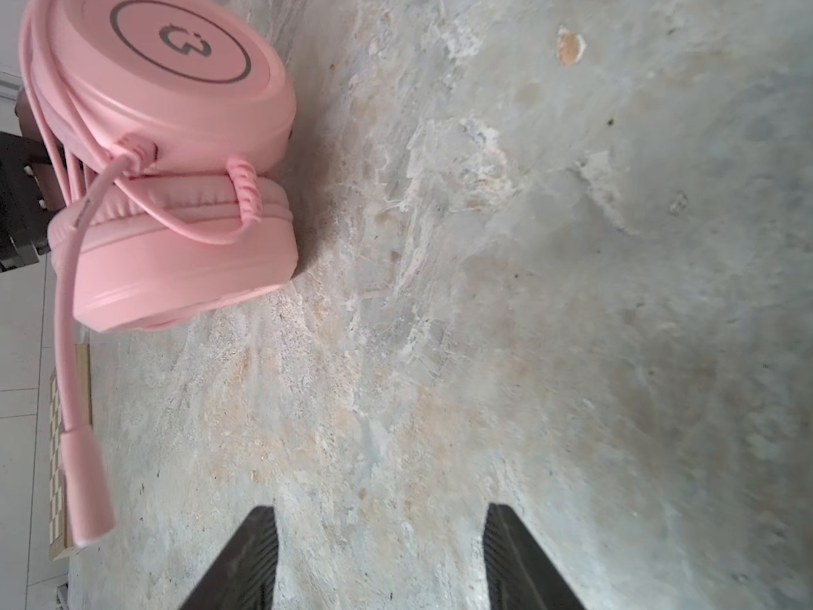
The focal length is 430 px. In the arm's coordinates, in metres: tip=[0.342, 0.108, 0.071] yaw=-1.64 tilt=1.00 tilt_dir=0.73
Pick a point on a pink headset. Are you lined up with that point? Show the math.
Pink headset: pixel (158, 88)
Spot straight below the gripper: (509, 480)
Error right in the picture ≈ -0.085 m
Error up in the picture ≈ 0.125 m
Picture right, in the arm's axes = (cos(yaw), sin(yaw)) = (cos(-1.64), sin(-1.64)) = (-0.069, -0.998)
Picture up, in the arm's axes = (-sin(yaw), cos(yaw)) = (0.998, -0.069)
Move = error right · picture right + error up · picture up = -0.085 · (-0.069, -0.998) + 0.125 · (0.998, -0.069) = (0.131, 0.076) m
Goal = tip + move = (0.342, 0.108) + (0.131, 0.076) = (0.473, 0.184) m
Distance to move = √(0.131² + 0.076²) = 0.151 m
Lined up (within 0.02 m)? 0.151 ≥ 0.02, so no
